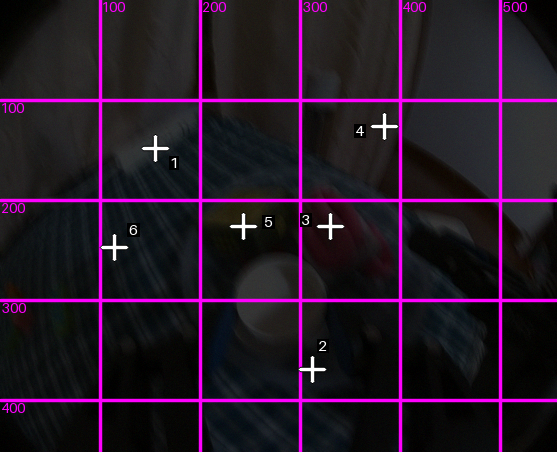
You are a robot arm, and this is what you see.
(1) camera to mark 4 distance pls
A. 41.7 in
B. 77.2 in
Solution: A. 41.7 in
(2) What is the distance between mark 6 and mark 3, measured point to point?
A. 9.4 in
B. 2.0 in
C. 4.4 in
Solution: A. 9.4 in
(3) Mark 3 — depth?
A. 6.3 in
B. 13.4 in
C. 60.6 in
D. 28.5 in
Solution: A. 6.3 in
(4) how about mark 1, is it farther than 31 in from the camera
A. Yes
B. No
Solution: B. No
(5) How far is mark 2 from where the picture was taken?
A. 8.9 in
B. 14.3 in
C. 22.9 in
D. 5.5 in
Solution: D. 5.5 in
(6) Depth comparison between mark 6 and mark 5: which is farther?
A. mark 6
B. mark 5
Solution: A. mark 6
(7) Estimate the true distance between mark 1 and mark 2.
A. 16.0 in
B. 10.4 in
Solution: A. 16.0 in
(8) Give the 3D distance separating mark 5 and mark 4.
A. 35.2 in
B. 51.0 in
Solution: B. 51.0 in
